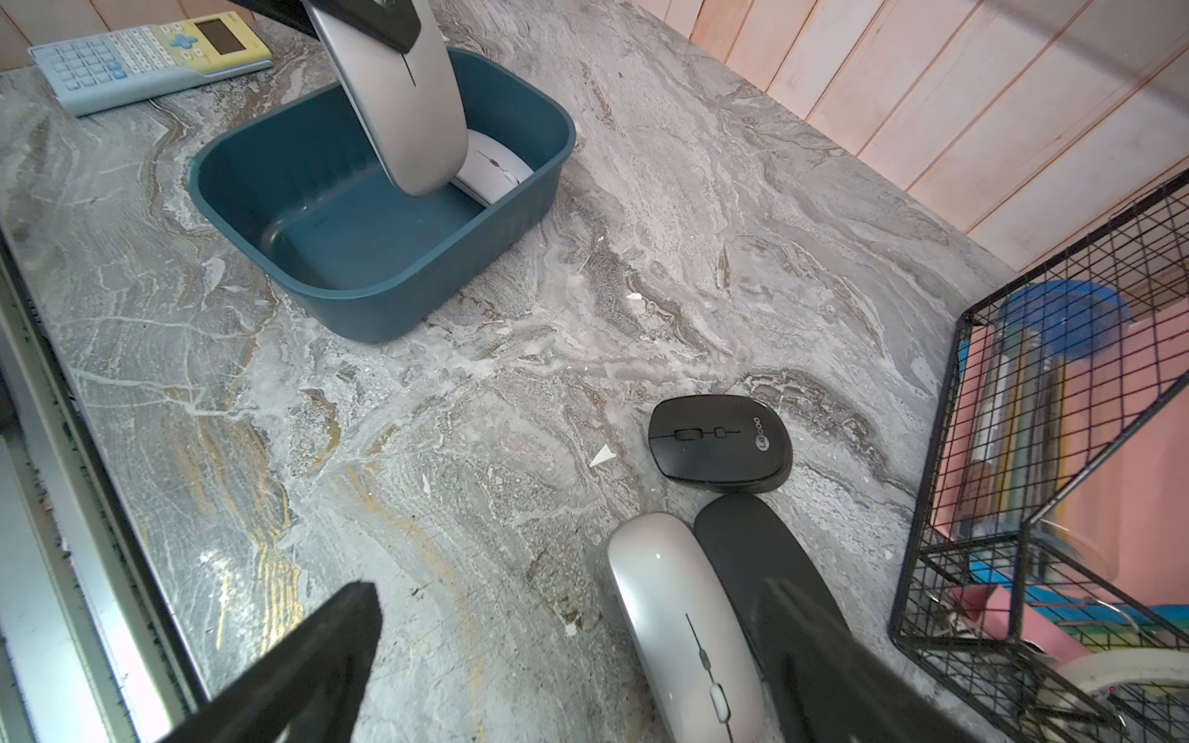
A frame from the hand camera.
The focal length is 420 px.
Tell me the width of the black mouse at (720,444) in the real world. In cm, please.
5.9
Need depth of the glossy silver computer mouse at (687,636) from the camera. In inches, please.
8.3
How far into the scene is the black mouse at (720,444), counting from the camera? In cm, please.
26.1
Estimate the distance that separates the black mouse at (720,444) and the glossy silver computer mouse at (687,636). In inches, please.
4.0
